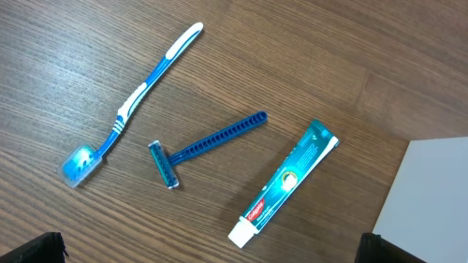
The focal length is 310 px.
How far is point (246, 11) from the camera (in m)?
0.305
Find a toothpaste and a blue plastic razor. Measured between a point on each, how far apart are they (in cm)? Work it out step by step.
Toothpaste: pixel (318, 142), depth ≈ 29.6 cm
Blue plastic razor: pixel (255, 120), depth ≈ 28.7 cm
Offset in the image plane ≈ 6.6 cm
Depth offset = 29.6 - 28.7 = 0.9 cm
Total distance = √(offset in the image plane² + depth offset²) = √(6.6² + 0.9²) = 6.7 cm
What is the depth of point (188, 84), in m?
0.290
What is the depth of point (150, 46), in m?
0.288
